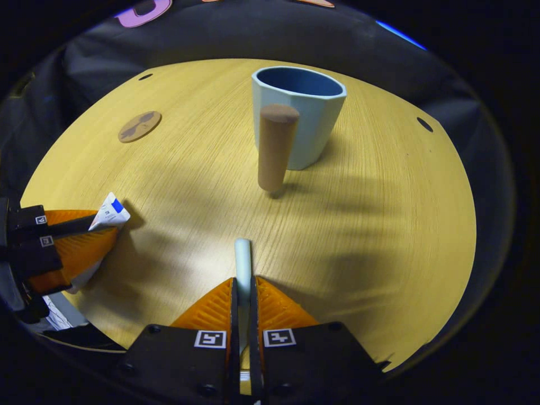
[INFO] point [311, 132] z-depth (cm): 13.3
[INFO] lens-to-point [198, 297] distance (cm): 12.7
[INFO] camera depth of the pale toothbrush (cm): 13.5
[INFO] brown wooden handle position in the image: [274, 147]
